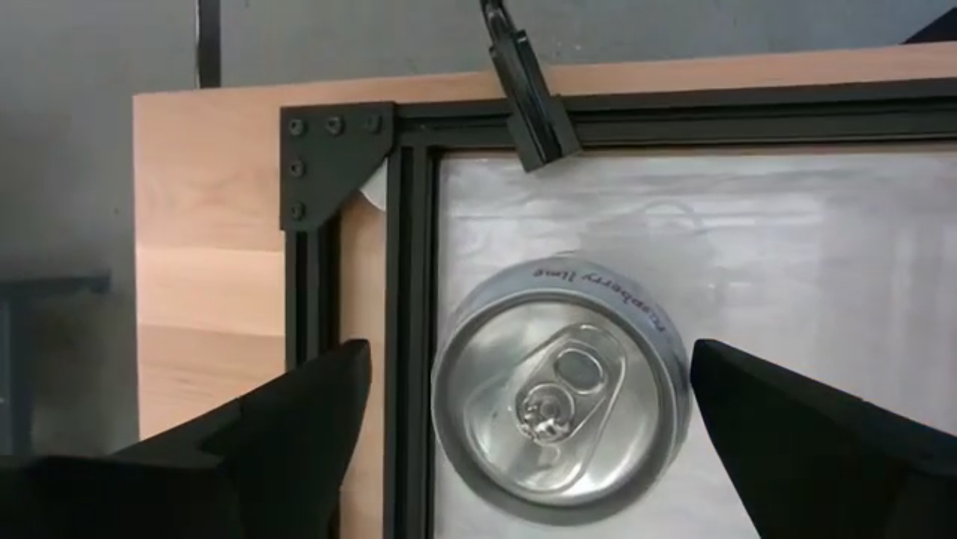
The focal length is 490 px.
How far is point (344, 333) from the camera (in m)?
0.255
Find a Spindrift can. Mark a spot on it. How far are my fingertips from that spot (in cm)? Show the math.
Where the fingertips would meet: pixel (527, 359), depth ~ 11.0 cm
Spindrift can: pixel (562, 399), depth ~ 11.6 cm
Forward = object depth - fingertip depth = 11.6 - 11.0 = 0.6 cm
Right of the fingertips ~ 0.9 cm
Down from the fingertips ~ 1.1 cm
Total distance = sqrt(forward**2 + right**2 + down**2) = sqrt(0.6**2 + 0.9**2 + 1.1**2) = 1.5 cm
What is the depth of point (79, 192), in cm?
137.0
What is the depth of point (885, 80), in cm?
18.7
